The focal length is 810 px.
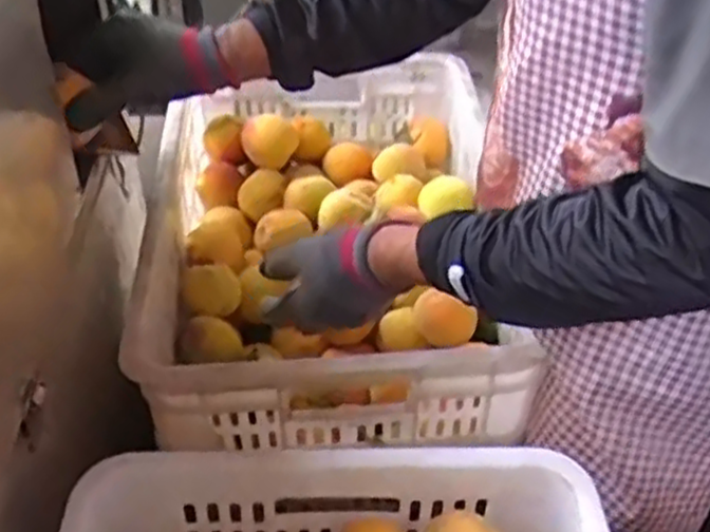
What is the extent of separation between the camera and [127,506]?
22.63 inches

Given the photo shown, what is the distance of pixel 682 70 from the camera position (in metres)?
0.415

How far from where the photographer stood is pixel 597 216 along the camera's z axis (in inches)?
18.41

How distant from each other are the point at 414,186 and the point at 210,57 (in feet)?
1.078

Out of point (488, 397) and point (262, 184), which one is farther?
point (262, 184)

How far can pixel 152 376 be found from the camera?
63.6 centimetres

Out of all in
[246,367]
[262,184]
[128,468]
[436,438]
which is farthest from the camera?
[262,184]

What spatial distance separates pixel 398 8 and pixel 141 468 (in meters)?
0.436

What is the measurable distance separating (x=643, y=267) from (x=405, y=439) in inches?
12.54

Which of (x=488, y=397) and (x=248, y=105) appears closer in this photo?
(x=488, y=397)

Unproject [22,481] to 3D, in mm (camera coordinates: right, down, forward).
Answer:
(-224, 146, 556)

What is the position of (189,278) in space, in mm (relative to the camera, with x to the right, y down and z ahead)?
(-172, 13, 850)

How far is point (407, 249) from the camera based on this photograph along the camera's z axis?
57.0 centimetres

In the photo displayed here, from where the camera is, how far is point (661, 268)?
453mm

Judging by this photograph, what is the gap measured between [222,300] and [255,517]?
0.307 metres

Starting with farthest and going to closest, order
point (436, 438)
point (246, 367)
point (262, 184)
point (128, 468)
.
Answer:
point (262, 184)
point (436, 438)
point (246, 367)
point (128, 468)

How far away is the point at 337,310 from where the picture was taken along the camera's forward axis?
0.633 meters

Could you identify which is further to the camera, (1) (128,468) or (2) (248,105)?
(2) (248,105)

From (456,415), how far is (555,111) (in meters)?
0.293

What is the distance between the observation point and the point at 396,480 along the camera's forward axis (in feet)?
1.923

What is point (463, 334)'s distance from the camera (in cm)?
78.5

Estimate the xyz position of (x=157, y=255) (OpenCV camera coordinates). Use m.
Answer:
(-0.181, -0.009, 0.749)

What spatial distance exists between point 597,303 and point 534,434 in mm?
264
